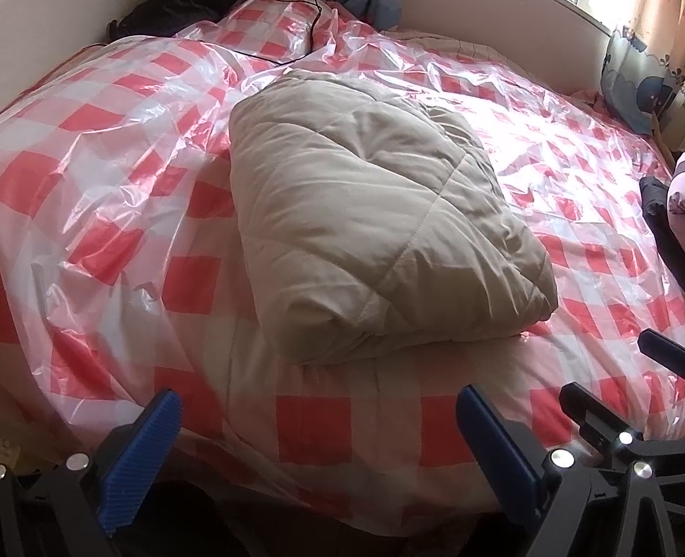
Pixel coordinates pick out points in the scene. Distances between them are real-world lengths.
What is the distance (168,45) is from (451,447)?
26.47 inches

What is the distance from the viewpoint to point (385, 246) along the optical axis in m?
0.168

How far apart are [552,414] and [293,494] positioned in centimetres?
24.2

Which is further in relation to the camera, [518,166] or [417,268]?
[518,166]

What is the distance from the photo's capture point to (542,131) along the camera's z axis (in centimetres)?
69.6

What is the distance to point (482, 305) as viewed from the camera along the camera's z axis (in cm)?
18.8

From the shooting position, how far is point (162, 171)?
1.009ft

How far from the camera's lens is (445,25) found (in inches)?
35.76

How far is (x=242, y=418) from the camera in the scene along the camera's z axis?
0.697ft

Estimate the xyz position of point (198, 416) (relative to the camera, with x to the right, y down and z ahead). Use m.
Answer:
(-0.101, 0.097, 0.206)

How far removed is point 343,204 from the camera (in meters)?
0.177

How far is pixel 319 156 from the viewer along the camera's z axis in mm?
206

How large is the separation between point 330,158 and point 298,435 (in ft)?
0.619

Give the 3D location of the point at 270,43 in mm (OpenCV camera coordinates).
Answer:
(-158, -565, 642)

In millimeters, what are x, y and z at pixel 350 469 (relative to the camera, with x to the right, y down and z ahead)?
(8, 139, 217)

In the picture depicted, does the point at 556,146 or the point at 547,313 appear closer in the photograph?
the point at 547,313

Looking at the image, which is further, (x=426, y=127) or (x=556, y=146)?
(x=556, y=146)

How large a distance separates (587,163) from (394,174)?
0.773m

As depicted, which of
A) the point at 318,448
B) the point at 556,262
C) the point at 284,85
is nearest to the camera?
the point at 318,448

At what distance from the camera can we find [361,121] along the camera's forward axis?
0.781 feet

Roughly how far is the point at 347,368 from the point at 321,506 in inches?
5.32

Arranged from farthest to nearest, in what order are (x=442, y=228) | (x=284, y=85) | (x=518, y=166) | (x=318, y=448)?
(x=518, y=166) > (x=284, y=85) > (x=318, y=448) > (x=442, y=228)

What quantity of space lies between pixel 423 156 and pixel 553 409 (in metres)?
0.248
